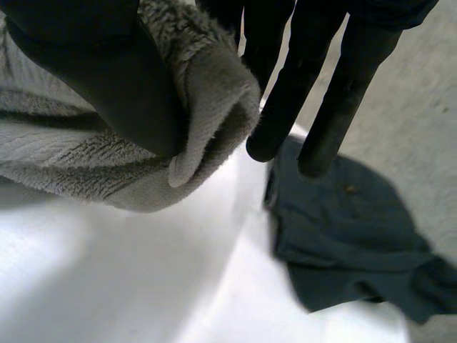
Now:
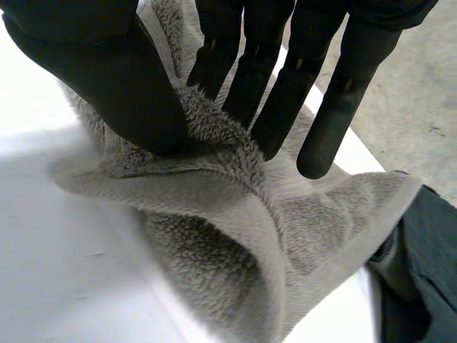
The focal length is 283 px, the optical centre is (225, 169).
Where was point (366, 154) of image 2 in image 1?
hidden
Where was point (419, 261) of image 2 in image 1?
[288, 197]
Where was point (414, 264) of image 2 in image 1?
[283, 200]
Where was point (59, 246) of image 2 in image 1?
[65, 257]
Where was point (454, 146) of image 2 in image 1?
hidden
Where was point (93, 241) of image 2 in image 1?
[80, 250]
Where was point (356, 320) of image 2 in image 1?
[255, 244]
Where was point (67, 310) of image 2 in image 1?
[79, 283]
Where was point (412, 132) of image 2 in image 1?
hidden
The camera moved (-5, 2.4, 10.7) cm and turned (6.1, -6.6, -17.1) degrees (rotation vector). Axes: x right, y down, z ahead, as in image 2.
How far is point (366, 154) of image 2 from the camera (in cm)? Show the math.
Same point in image 1: hidden, so can't triangulate
Depth ≈ 50.2 cm
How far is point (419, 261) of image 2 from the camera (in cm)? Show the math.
Same point in image 1: (288, 197)
Lens distortion: small
Without the rotation = (288, 197) rotated by (-6.1, 6.6, 17.1) degrees = (308, 252)
Shift in x = 308 - 419 = -111 px
Pixels from centre = 308 - 225 = 83 px
Depth = (focal length · move right - pixels from centre · move ahead) / shift = (283 · (-5) - 83 · 10.7) / (-111) = (-1415 - 888.1) / (-111) = -2303.1 / (-111) = 20.7 cm
